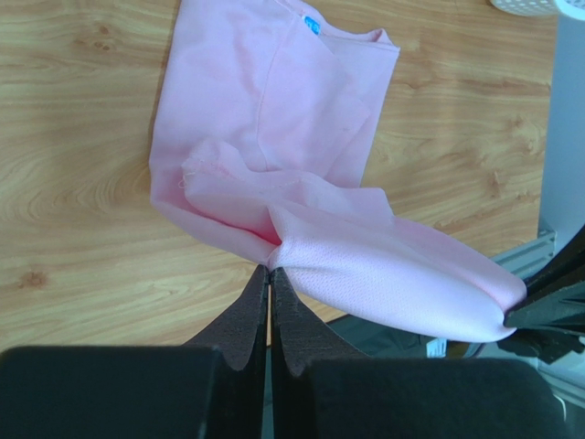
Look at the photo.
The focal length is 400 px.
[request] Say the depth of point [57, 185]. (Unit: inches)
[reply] 10.3 in
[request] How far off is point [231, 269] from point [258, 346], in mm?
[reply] 282 mm
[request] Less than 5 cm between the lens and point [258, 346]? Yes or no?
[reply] No
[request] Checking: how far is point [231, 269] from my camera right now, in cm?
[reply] 35.4 cm
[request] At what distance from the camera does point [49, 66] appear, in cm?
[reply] 24.9 cm
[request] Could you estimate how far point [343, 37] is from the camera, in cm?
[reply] 38.6 cm
